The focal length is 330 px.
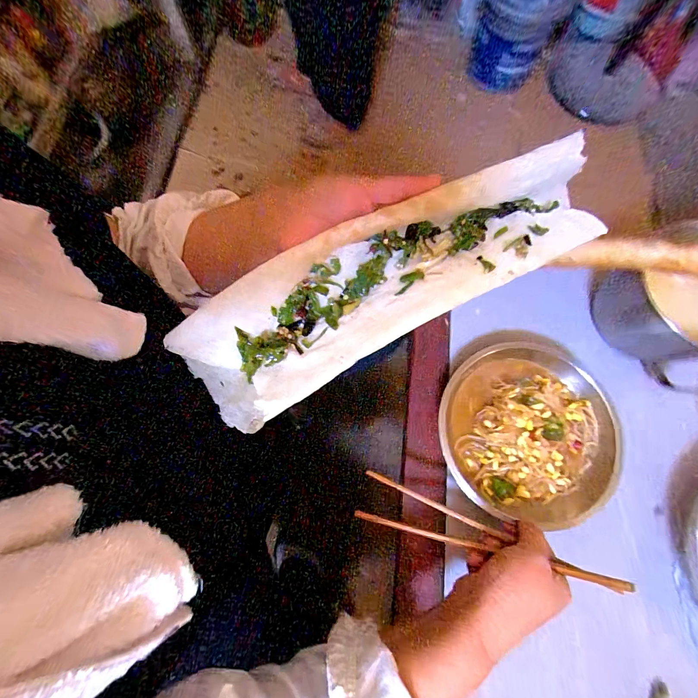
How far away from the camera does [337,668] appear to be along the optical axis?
0.239 meters

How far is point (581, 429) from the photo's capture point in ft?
1.245

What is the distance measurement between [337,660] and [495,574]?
0.449 ft

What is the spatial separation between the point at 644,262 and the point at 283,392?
0.380 m

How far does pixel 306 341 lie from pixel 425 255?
118 mm

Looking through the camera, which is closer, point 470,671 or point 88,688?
point 88,688

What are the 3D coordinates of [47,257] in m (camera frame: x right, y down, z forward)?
(-0.174, -0.053, 0.190)

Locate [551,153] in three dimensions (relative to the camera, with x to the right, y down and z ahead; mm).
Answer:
(148, -143, 241)

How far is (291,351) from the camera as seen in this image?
0.256m

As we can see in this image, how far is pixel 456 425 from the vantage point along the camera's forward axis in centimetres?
38.6

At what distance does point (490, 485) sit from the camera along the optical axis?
0.363 meters

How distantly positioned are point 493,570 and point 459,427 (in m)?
0.147

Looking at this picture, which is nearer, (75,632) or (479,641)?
(75,632)

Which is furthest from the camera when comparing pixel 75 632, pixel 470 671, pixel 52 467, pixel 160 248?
pixel 160 248

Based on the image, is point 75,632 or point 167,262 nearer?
point 75,632

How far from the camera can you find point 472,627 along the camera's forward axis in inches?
9.54

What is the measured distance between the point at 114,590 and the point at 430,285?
0.261 m

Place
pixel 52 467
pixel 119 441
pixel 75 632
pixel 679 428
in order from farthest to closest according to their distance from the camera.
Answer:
pixel 679 428 → pixel 119 441 → pixel 52 467 → pixel 75 632

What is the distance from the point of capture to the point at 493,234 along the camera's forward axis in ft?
0.864

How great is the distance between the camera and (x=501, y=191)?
0.255m

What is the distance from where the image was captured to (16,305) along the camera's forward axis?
16.6 cm

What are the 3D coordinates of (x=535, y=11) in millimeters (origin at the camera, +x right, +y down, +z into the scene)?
(70, -126, 124)

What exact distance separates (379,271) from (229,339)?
5.17 inches
